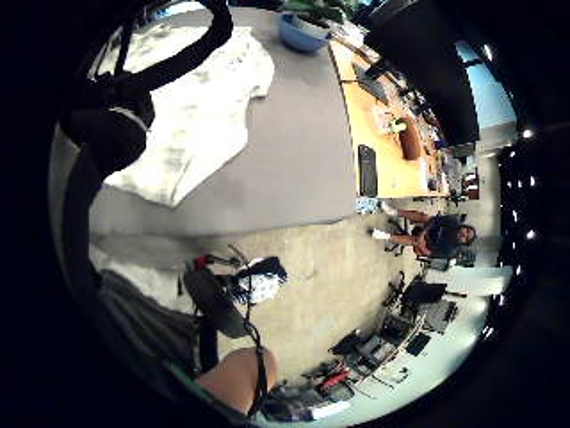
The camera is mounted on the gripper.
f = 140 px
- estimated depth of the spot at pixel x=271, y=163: 0.217 m
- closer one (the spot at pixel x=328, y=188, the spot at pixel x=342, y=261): The spot at pixel x=328, y=188
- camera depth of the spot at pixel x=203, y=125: 0.159 m
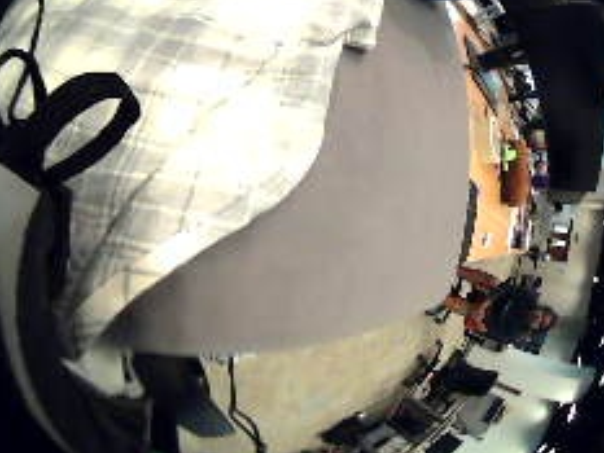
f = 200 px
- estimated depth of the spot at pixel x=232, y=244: 0.093 m
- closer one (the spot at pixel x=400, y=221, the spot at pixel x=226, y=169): The spot at pixel x=226, y=169
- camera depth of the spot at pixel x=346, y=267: 0.129 m
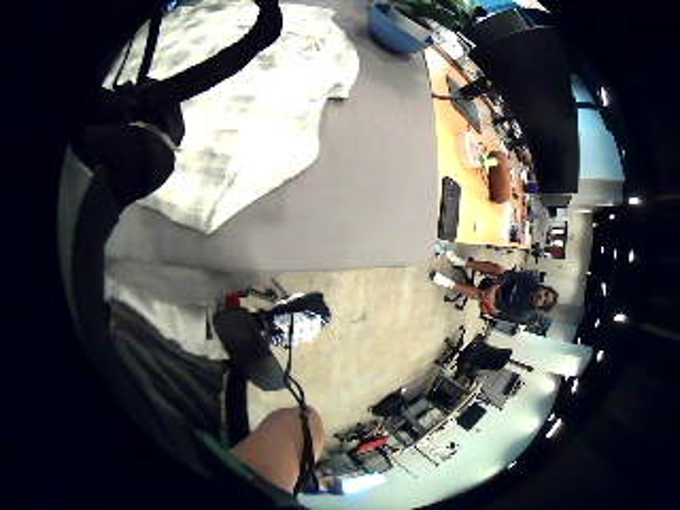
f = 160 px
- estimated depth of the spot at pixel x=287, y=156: 0.152 m
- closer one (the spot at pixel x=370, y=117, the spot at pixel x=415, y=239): The spot at pixel x=370, y=117
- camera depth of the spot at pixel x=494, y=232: 0.560 m
